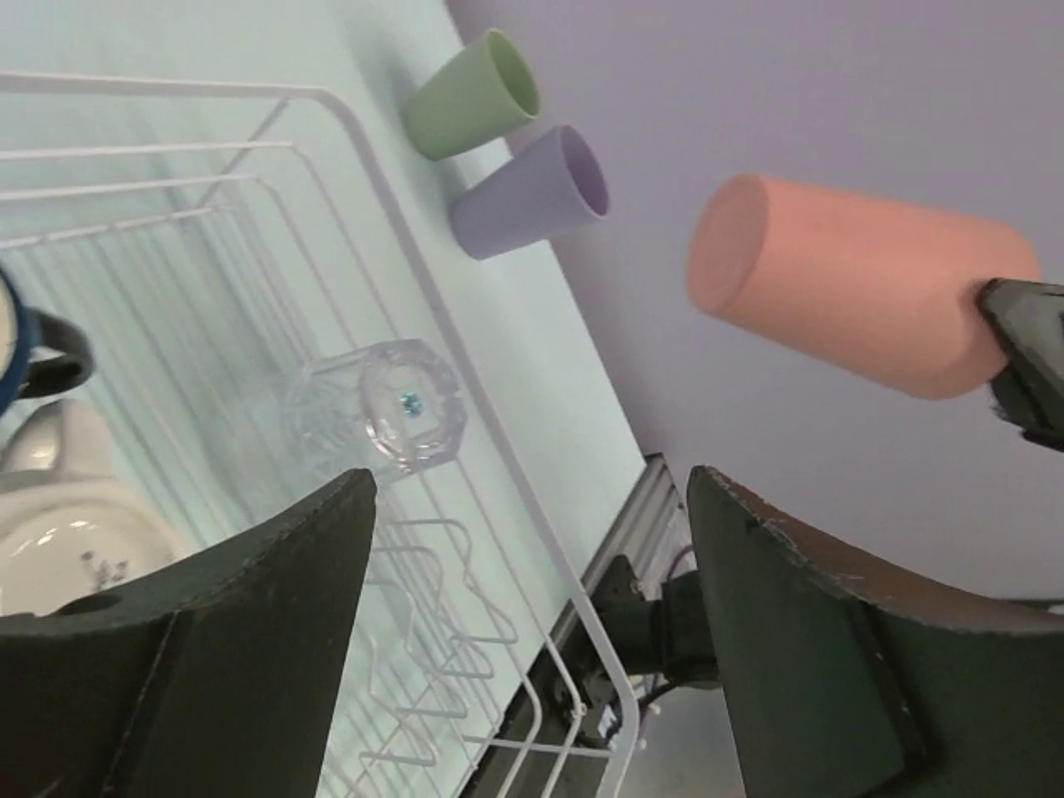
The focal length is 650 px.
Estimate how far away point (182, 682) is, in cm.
7.1
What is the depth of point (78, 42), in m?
0.339
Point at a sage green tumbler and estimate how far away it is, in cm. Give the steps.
Location: (474, 95)
Edges: (418, 149), (526, 63)
Apparent size = √((526 − 418)² + (149 − 63)²) = 138 px
Physical size ≈ 12.1 cm
Depth = focal length × physical size / apparent size = 650 × 12.1 / 138 = 57.0 cm
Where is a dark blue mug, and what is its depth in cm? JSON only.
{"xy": [25, 349], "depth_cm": 18.8}
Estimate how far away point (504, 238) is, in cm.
57.4
